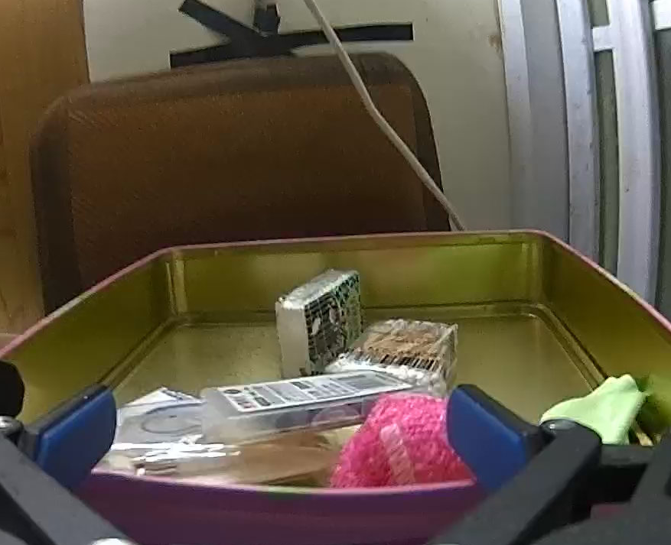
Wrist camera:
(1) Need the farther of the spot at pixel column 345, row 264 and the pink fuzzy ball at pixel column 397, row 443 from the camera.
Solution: The spot at pixel column 345, row 264.
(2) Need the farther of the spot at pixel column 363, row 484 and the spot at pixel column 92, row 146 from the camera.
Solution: The spot at pixel column 92, row 146.
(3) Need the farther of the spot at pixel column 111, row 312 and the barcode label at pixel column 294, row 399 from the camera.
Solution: The spot at pixel column 111, row 312.
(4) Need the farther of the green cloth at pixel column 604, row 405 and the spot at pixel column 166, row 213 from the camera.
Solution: The spot at pixel column 166, row 213.
